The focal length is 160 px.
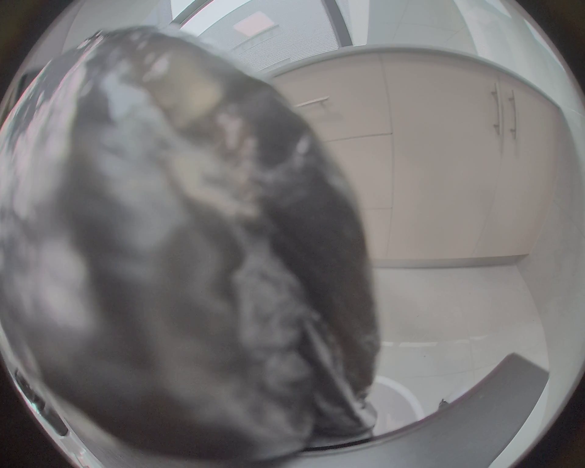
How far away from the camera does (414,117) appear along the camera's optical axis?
10.98 inches

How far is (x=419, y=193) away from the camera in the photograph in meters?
0.40

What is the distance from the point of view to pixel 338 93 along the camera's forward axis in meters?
0.32

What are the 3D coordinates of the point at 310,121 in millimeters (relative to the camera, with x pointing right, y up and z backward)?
(55, 320, -391)

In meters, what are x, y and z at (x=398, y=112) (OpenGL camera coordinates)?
(0.272, 0.309, -0.291)

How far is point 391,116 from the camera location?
1.003 ft

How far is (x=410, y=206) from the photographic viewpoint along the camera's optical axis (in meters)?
0.44

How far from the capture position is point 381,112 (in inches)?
12.18

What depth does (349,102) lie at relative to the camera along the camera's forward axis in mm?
323

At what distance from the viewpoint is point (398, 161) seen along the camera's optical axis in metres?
0.37

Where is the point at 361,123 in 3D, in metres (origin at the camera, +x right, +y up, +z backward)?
(0.188, 0.297, -0.349)

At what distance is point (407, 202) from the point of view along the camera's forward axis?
435 mm
